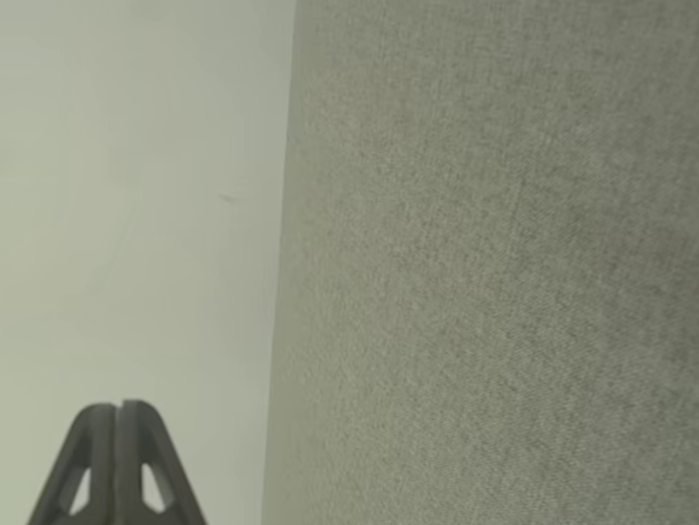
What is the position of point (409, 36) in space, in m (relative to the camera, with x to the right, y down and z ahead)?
(0.018, -0.078, 0.280)

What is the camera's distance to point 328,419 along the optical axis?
0.357 meters

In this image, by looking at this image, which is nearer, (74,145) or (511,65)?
(511,65)

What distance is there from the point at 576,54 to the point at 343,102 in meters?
0.157

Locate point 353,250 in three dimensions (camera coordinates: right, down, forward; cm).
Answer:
(0.1, -0.5, 32.7)

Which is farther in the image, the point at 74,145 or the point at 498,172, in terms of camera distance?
the point at 74,145

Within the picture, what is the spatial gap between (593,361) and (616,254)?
0.083 ft

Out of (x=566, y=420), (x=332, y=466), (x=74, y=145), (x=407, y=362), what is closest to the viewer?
(x=566, y=420)

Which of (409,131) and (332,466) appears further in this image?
(332,466)

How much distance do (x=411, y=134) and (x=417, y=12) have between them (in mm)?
39

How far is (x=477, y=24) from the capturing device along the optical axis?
9.34 inches

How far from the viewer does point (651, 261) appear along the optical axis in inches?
6.84

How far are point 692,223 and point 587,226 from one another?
0.093 feet

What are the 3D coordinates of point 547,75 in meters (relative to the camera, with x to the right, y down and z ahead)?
(0.047, -0.045, 0.206)

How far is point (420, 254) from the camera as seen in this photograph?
266mm

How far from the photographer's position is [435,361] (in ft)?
0.831

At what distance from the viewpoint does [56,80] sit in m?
0.454

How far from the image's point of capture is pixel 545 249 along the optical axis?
204mm

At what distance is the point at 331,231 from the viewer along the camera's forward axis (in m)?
0.358

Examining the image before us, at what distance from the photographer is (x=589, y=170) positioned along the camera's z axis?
19.1cm

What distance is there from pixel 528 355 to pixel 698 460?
0.181 feet

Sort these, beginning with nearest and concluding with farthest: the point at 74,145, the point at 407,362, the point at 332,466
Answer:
the point at 407,362 → the point at 332,466 → the point at 74,145

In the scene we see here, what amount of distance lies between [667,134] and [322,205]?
8.44 inches
